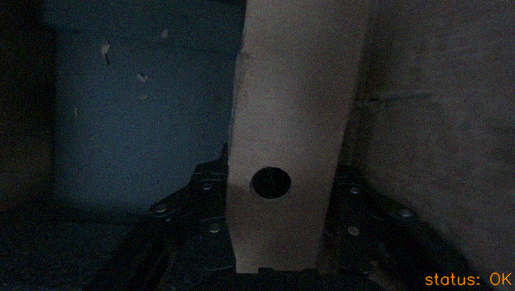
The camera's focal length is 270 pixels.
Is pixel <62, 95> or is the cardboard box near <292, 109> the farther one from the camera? Comparing the cardboard box near <292, 109> and pixel <62, 95>, the more distant object is pixel <62, 95>.
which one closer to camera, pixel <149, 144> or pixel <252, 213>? Of pixel <149, 144> and pixel <252, 213>, the lower depth value goes to pixel <252, 213>.
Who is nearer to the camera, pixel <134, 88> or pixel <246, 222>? Between pixel <134, 88> and pixel <246, 222>, the one that comes first in depth is pixel <246, 222>.
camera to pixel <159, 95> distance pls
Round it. The camera is separated from pixel <159, 95> by 24 cm.
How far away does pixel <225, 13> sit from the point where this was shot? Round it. The image puts pixel <225, 13> at a depth of 22 cm.
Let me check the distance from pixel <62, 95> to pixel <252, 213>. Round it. A string stretched from pixel <62, 95> to pixel <252, 213> would measure 22 cm.
